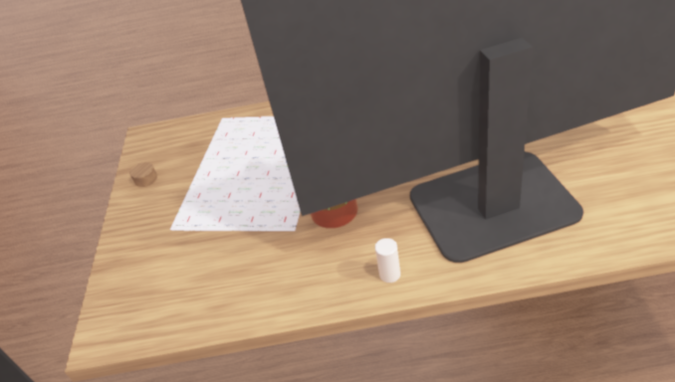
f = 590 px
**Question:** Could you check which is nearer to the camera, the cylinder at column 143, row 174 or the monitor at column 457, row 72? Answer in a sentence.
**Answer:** Between the monitor at column 457, row 72 and the cylinder at column 143, row 174, the nearer to the camera turns out to be the monitor.

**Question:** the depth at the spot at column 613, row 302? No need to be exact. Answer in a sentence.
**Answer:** The spot at column 613, row 302 is at a depth of 1639 millimeters.

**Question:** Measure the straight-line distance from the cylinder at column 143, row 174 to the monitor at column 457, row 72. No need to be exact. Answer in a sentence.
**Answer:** The segment joining the cylinder at column 143, row 174 and the monitor at column 457, row 72 has a length of 598 millimeters.

